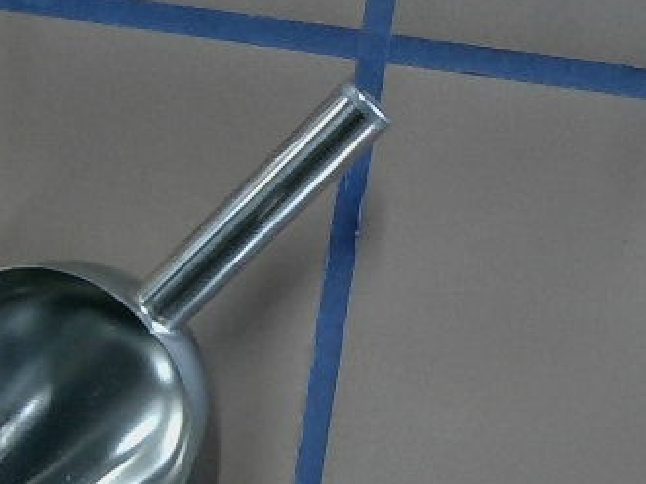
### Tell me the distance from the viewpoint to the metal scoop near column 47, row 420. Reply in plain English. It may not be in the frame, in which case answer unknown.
Close to 30.7 centimetres.

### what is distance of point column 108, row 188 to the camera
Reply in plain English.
Close to 32.3 centimetres.

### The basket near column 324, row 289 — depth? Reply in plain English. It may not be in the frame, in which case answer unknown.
unknown

